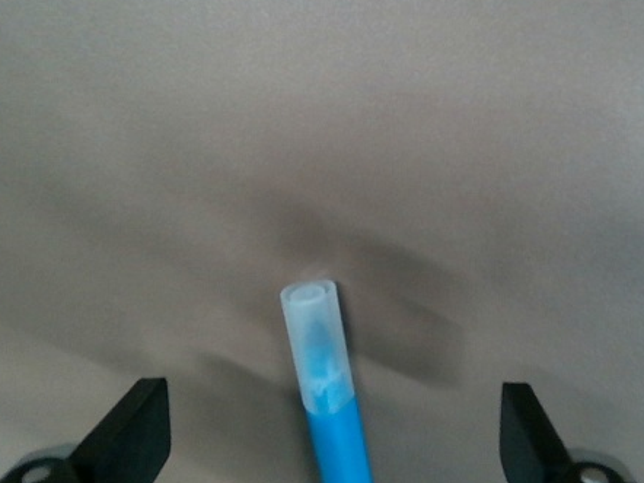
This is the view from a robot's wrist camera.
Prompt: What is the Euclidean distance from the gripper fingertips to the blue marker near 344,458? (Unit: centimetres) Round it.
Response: Distance from the claw tips to the blue marker near 344,458 is estimated at 2 centimetres.

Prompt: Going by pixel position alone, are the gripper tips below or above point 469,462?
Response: In the photo, the gripper tips are above point 469,462.

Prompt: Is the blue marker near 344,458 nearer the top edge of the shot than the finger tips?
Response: No.

